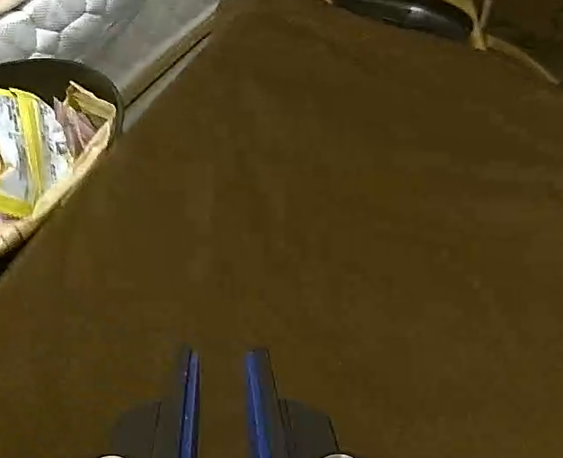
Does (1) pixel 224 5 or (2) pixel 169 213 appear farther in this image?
(1) pixel 224 5

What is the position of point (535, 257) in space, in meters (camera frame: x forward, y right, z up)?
(0.267, 0.139, -0.015)

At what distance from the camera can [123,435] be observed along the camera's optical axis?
8.6 cm

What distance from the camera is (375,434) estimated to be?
0.192 m

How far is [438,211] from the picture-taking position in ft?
0.912

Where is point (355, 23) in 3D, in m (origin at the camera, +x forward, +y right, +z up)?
(0.406, 0.062, 0.164)

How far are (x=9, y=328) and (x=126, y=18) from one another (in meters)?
0.432

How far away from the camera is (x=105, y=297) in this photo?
21.5cm

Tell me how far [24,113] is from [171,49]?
44.3 cm

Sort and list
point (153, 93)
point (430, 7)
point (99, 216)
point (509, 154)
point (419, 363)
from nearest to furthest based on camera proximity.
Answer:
point (419, 363), point (99, 216), point (509, 154), point (153, 93), point (430, 7)

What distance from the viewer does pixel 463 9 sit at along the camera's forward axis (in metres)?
0.927

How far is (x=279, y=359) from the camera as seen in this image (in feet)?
0.683

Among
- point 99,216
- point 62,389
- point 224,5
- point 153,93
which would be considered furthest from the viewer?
point 153,93

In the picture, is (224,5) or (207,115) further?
(224,5)

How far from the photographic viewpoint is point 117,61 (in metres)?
0.595

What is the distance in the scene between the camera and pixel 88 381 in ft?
0.622

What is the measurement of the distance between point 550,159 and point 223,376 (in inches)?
10.38

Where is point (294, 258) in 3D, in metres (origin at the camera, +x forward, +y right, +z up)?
(0.243, 0.006, -0.013)

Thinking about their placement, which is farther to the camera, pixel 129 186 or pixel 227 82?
pixel 227 82

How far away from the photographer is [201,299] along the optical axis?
0.727 feet

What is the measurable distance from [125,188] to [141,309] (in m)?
0.072

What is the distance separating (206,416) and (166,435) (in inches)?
4.23

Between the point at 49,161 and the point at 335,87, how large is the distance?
0.188m
